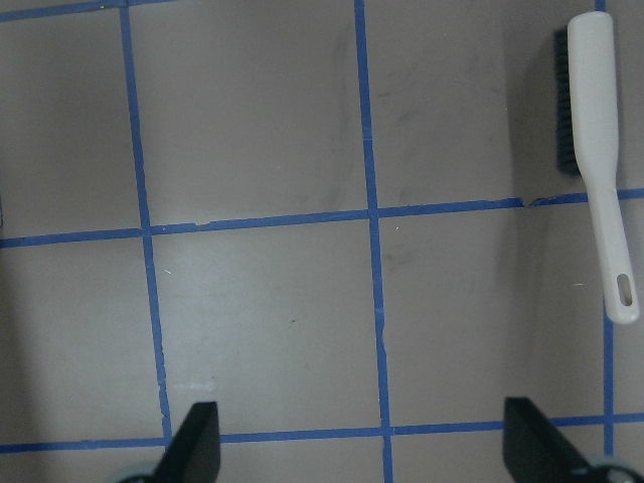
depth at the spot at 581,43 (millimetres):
427
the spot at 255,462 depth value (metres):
0.522
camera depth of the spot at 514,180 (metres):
0.479
